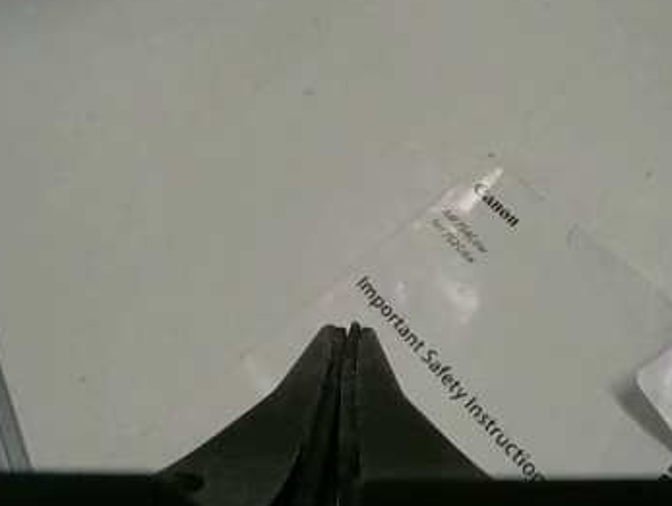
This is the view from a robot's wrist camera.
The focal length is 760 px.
[INFO] camera-to-point (430,398) distance: 0.353 metres
[INFO] lens-to-point (256,181) distance: 0.411 metres
[INFO] camera-nearest of point (525,470) and point (659,55): point (525,470)
[INFO] point (378,276) depth: 0.381 metres
[INFO] depth reading for point (219,365): 0.378 metres
[INFO] depth of point (254,95): 0.430 metres
[INFO] distance from point (430,398) to point (219,365): 0.105 metres
